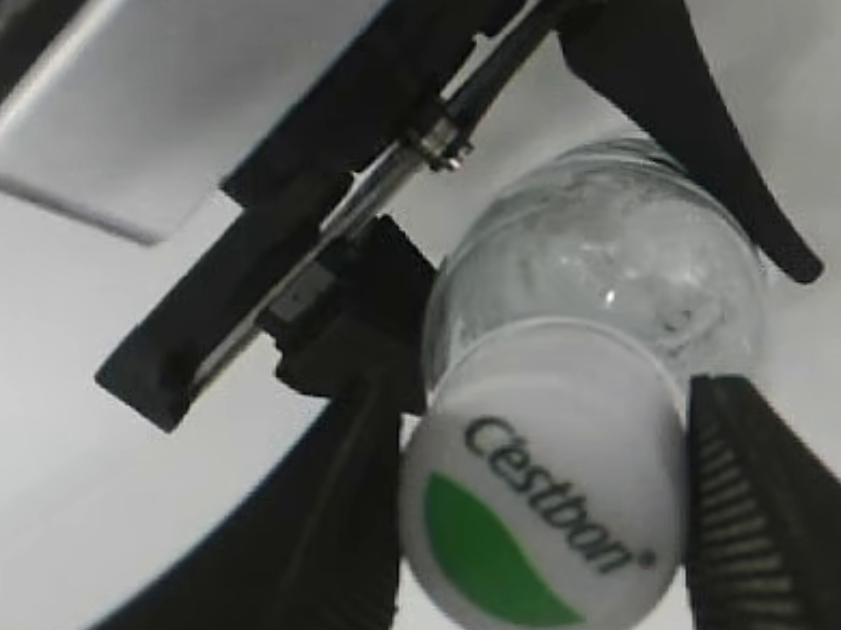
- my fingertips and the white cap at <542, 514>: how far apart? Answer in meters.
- I estimate 0.007 m.
